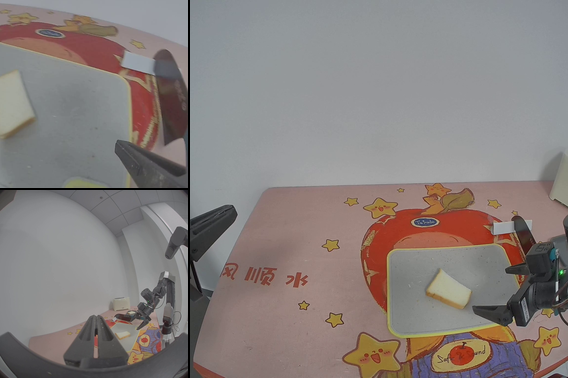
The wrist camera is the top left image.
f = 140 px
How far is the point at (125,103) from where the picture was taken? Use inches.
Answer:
about 8.9 inches
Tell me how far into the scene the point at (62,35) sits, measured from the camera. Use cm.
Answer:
about 33.7 centimeters
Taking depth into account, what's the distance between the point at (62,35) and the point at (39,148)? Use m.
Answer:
about 0.285 meters
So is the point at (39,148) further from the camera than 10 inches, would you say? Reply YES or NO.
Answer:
NO
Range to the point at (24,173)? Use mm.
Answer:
about 127 millimeters
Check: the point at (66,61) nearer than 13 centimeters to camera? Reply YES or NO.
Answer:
NO
